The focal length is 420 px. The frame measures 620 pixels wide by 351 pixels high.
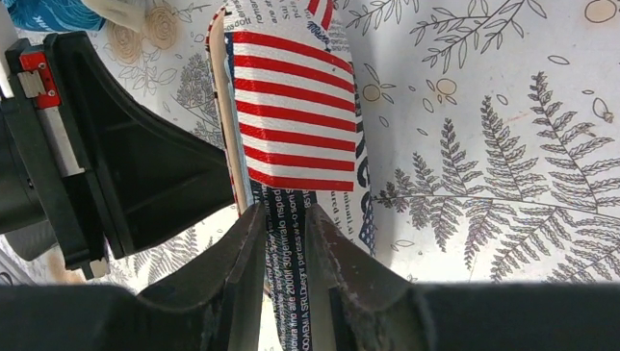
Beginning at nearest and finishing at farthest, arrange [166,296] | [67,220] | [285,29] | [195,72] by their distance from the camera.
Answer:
[166,296], [285,29], [67,220], [195,72]

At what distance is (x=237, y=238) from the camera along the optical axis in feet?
0.350

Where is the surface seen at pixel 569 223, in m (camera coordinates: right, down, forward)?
(0.100, 0.019, 0.166)

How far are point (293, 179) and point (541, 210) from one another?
0.102 metres

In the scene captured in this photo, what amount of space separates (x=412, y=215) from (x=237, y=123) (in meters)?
0.098

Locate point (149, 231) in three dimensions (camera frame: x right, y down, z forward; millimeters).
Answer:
(-78, 27, 199)

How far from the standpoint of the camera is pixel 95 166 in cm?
17.0

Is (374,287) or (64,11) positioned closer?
(374,287)

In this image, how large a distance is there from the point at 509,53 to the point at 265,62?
0.094 metres

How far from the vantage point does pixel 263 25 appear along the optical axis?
0.451 ft

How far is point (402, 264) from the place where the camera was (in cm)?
21.1

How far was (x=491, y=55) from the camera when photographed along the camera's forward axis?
0.163 m

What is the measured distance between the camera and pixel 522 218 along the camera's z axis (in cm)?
17.5

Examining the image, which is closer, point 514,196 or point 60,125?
point 60,125

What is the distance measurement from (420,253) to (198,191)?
0.376 ft

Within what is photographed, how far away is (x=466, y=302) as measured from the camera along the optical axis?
1.31 inches

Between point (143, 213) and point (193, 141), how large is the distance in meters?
0.042

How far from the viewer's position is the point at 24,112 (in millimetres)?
143

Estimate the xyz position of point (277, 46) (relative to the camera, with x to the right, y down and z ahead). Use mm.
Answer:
(-11, -44, 139)

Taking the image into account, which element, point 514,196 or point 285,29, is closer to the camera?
point 285,29

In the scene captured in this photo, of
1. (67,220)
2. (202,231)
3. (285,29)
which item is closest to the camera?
(285,29)

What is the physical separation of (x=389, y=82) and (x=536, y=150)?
0.065 meters

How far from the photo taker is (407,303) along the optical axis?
37 mm
